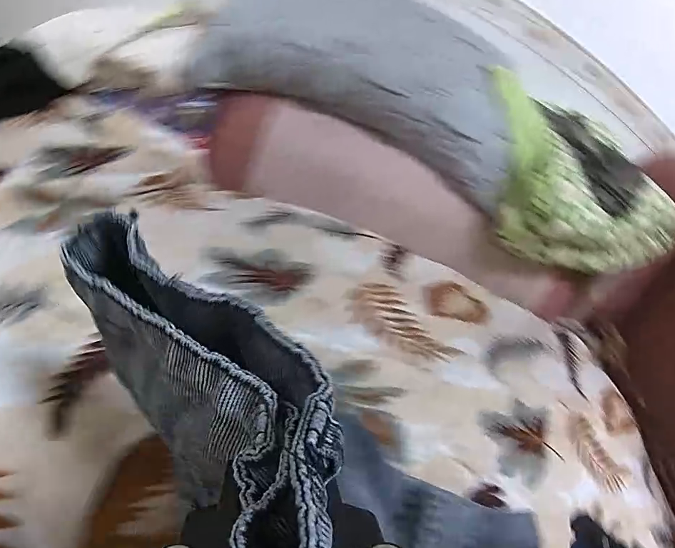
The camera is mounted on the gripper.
distance camera the spot at (82, 439)
[meters] No need to be exact.
0.25m
Relative to the spot at (372, 462), how far back does the spot at (315, 4) sit? [meters] No need to be exact.
0.35m
At what distance from the camera does the spot at (311, 232) appear? [meters] No need to be exact.
0.68m
distance the spot at (325, 354) and the spot at (217, 521)
[meters] No need to be exact.
0.38m
